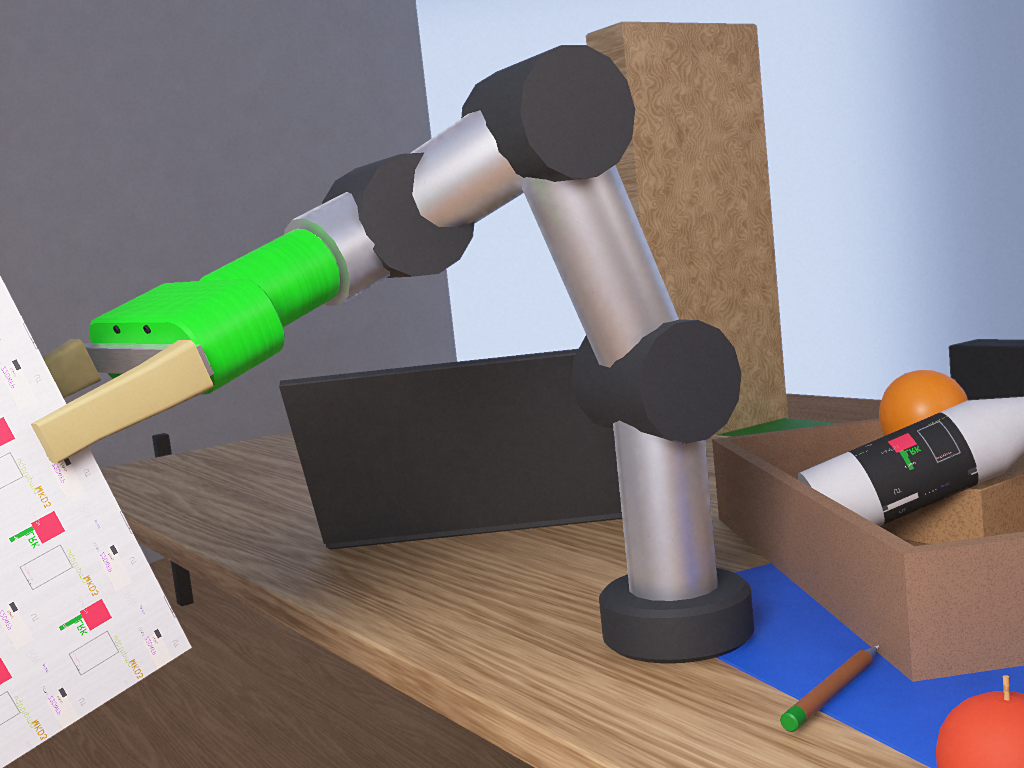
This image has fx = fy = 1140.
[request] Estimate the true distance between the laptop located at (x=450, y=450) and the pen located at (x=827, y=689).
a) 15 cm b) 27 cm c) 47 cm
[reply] c
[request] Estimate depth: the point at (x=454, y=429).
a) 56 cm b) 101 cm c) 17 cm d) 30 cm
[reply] b
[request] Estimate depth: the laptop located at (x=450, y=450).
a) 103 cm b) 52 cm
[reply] a
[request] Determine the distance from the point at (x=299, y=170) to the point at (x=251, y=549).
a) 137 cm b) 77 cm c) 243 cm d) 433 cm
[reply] d
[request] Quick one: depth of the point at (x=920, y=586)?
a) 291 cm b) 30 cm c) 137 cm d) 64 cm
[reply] d
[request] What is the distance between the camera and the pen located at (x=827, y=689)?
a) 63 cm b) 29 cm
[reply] a
